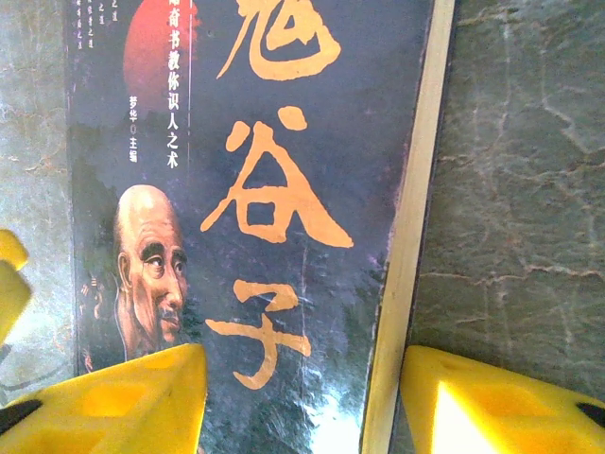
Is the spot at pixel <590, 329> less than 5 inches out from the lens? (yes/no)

Yes

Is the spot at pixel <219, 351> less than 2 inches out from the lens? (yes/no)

No

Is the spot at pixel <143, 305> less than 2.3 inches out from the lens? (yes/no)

No

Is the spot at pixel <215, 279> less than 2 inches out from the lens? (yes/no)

No

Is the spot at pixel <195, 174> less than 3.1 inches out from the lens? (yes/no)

No

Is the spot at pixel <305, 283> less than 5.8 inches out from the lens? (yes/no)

Yes

